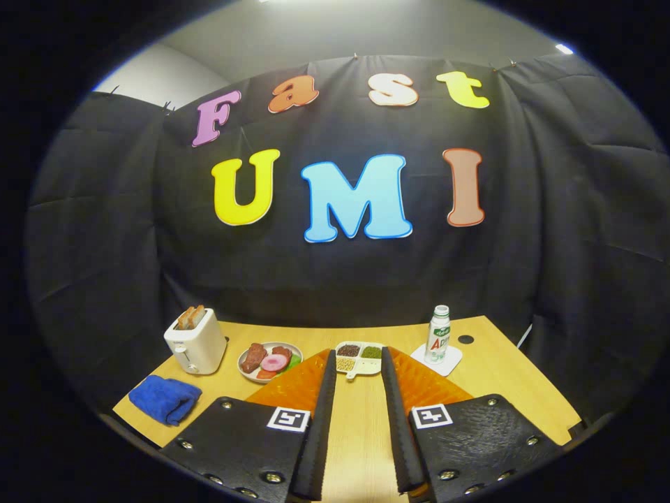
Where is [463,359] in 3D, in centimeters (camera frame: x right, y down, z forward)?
(36.3, 36.3, 50.0)

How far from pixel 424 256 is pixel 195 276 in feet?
2.918

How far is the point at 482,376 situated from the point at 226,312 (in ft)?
3.061

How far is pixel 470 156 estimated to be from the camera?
612mm

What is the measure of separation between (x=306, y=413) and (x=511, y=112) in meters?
1.156

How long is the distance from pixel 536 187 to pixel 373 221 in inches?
27.61

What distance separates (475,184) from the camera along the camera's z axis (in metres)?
0.629

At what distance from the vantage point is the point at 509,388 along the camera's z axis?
0.316 m

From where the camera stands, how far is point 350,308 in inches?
29.54

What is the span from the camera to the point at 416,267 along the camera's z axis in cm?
70.3

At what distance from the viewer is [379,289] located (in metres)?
0.729

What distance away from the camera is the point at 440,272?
2.296 feet

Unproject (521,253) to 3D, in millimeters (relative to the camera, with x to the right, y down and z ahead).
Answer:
(707, 8, 639)

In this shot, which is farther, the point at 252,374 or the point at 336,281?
the point at 336,281

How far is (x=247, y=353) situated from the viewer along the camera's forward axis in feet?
1.841

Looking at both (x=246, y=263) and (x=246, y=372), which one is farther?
(x=246, y=263)

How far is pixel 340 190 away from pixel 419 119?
0.411 m

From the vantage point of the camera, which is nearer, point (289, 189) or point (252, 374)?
point (252, 374)

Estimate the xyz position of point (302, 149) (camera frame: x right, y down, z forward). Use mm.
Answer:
(-117, -388, 677)

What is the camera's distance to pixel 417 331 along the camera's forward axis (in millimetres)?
693

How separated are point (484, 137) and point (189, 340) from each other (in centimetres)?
119.3
